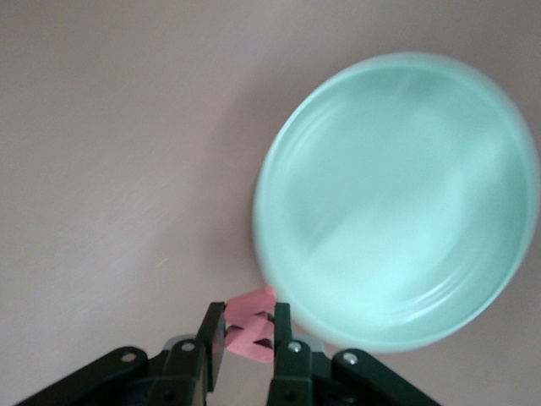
- How far is it from point 205,214 over to the pale green plate at 397,203 in centimeters?
- In the real scene, point 205,214 and the pale green plate at 397,203 are separated by 14.0 centimeters, point to point.
- How far apart, point to point, are point 311,28 and point 170,375 in centimeters?
- Between point 311,28 and point 170,375, the distance is 21.8 centimeters.
- distance from camera to the pale green plate at 397,203 in centimeters?
- From where the picture was taken, the pale green plate at 397,203 is about 24.1 centimeters away.
